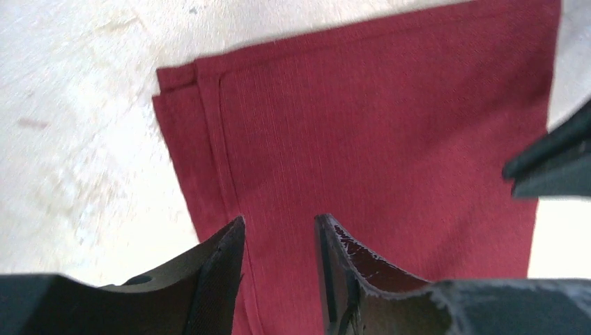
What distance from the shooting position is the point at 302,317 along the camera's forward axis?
22.8 cm

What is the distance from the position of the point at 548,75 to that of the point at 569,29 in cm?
3.4

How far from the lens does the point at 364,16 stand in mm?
176

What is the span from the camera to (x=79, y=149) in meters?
0.165

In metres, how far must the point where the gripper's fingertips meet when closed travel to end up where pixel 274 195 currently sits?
0.047

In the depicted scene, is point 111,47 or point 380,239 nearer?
point 111,47

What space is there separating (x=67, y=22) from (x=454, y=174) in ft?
0.821

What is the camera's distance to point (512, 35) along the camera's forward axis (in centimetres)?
19.3

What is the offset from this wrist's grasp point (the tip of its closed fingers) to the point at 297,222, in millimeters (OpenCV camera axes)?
(6, 10, 55)

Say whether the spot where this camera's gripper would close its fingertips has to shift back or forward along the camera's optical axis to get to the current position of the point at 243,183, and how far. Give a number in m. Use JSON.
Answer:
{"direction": "forward", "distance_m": 0.037}

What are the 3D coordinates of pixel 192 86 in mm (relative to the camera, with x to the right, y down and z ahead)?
(-59, -45, 162)

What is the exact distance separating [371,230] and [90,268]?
0.613 feet

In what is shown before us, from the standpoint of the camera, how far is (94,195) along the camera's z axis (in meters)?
0.174

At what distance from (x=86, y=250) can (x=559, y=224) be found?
1.210 ft

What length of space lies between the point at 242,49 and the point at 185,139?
60 mm

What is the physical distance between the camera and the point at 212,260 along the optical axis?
0.088 m

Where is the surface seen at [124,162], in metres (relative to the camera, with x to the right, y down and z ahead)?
(-0.102, -0.005, 0.172)

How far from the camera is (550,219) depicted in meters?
0.257

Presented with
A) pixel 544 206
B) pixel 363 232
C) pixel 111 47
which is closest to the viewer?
pixel 111 47

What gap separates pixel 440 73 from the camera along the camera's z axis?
192 mm

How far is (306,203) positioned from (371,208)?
4.8 cm

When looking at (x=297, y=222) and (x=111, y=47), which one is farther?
(x=297, y=222)

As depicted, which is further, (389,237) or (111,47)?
(389,237)

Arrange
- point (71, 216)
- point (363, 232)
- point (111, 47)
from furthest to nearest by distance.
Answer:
1. point (363, 232)
2. point (71, 216)
3. point (111, 47)

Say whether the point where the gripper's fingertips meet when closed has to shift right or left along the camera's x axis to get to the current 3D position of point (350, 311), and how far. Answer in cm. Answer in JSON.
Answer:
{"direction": "right", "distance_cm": 2.0}

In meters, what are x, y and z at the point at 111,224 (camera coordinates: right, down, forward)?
(-0.115, 0.033, 0.181)

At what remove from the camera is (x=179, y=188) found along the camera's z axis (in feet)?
0.601
